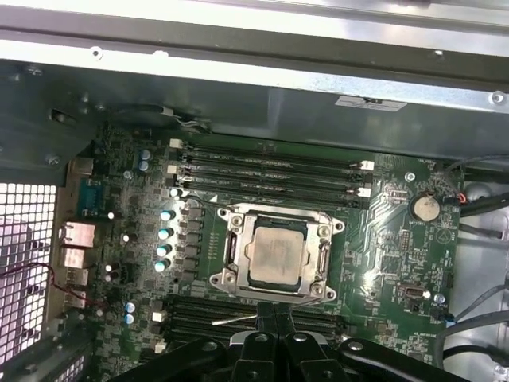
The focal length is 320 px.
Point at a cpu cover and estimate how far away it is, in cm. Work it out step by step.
Location: (324, 253)
Edge pixels: (224, 248), (328, 260)
Size in the image = √((328 − 224)² + (260 − 248)²) = 105 px
Physical size ≈ 8.3 cm
Distance = focal length × physical size ÷ size in the image = 320 × 8.3 ÷ 105 = 25.3 cm
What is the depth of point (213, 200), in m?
0.258
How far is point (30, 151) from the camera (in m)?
0.174
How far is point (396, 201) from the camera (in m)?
0.253
